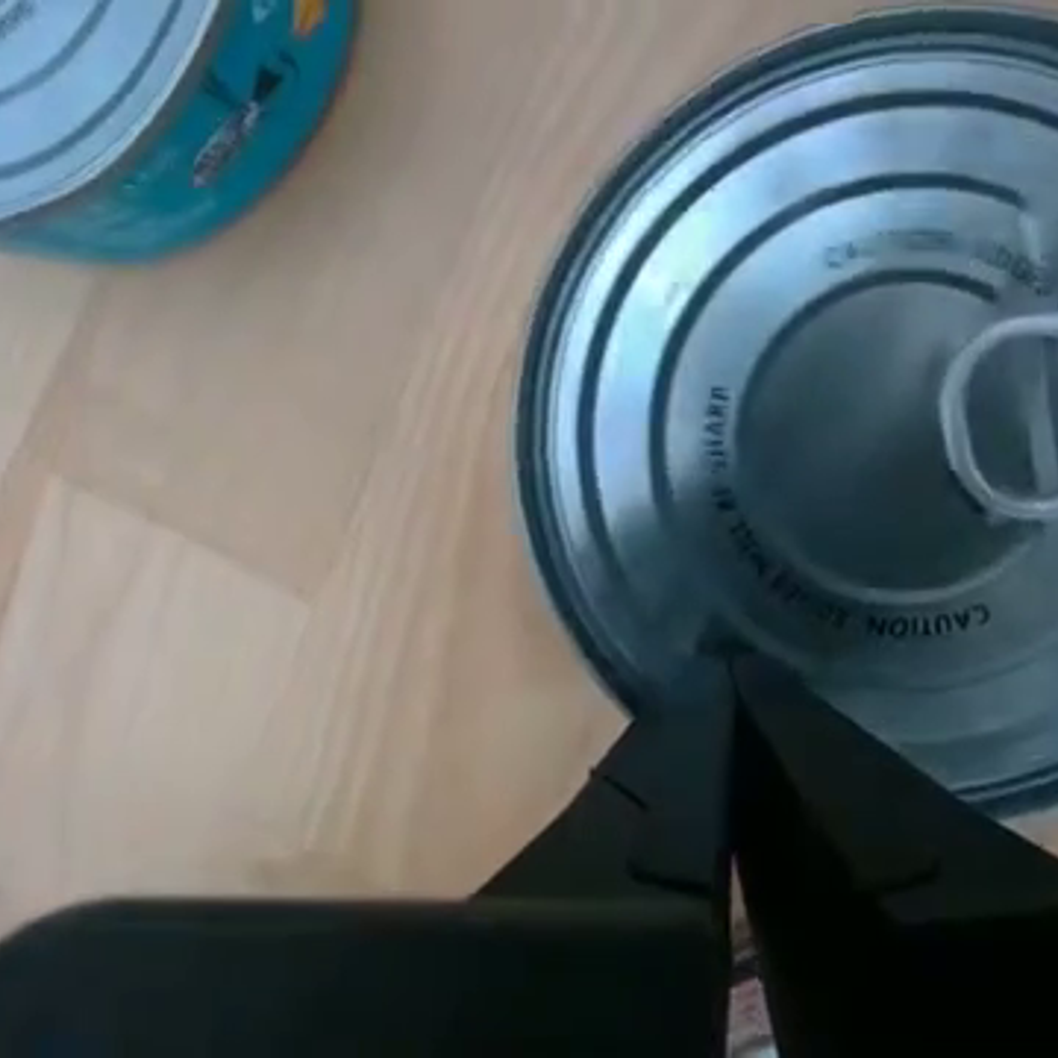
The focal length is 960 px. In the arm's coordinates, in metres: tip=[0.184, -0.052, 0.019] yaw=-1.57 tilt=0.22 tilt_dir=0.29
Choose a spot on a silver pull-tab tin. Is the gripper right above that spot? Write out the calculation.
Silver pull-tab tin: pixel (941, 383)
Spot straight below the gripper: (708, 639)
Gap right in the picture ≈ 0.030 m
Gap up in the picture ≈ 0.037 m
Picture right, in the arm's axes = (cos(yaw), sin(yaw)) = (cos(-1.57), sin(-1.57)) = (0.001, -1.000)
Picture up, in the arm's axes = (-sin(yaw), cos(yaw)) = (1.000, 0.001)
Move = gap right × picture right + gap up × picture up = 0.030 × (0.001, -1.000) + 0.037 × (1.000, 0.001) = (0.037, -0.030) m
New position = tip + move = (0.184, -0.052) + (0.037, -0.030) = (0.221, -0.082) m
Length of the move = √(0.037² + (-0.030)²) = 0.048 m
Lined up (within 0.02 m)? 0.048 ≥ 0.02, so no
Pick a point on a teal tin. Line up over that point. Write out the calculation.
Teal tin: pixel (1, 107)
Spot straight below the gripper: (708, 639)
Gap right in the picture ≈ -0.081 m
Gap up in the picture ≈ 0.069 m
Picture right, in the arm's axes = (cos(yaw), sin(yaw)) = (cos(-1.57), sin(-1.57)) = (0.001, -1.000)
Picture up, in the arm's axes = (-sin(yaw), cos(yaw)) = (1.000, 0.001)
Move = gap right × picture right + gap up × picture up = -0.081 × (0.001, -1.000) + 0.069 × (1.000, 0.001) = (0.069, 0.081) m
New position = tip + move = (0.184, -0.052) + (0.069, 0.081) = (0.253, 0.029) m
Length of the move = √(0.069² + 0.081²) = 0.106 m
Already lined up (within 0.02 m)? 0.106 ≥ 0.02, so no
